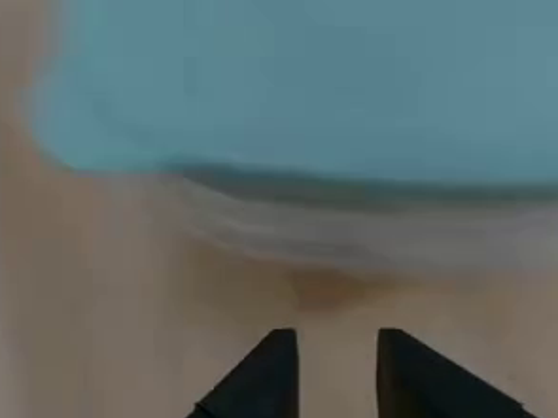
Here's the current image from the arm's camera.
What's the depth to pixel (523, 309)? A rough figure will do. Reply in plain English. It's about 0.19 metres away.
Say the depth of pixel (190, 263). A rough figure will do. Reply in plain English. I'd estimate 0.19 metres.
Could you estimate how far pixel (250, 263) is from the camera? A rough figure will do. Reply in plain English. Its depth is about 0.19 metres.
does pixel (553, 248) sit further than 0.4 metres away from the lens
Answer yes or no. No.
